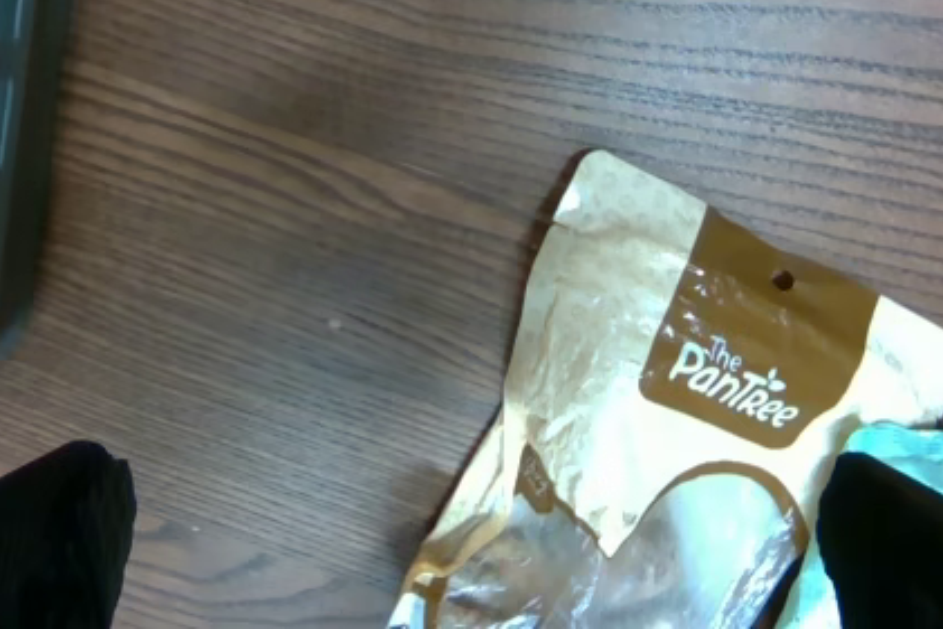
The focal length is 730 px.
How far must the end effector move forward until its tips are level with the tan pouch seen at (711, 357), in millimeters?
116mm

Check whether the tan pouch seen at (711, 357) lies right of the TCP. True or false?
true

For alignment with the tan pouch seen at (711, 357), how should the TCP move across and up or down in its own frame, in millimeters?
77mm right, 64mm down

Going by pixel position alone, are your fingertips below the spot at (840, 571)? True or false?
false

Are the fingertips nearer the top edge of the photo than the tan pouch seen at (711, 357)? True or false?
false

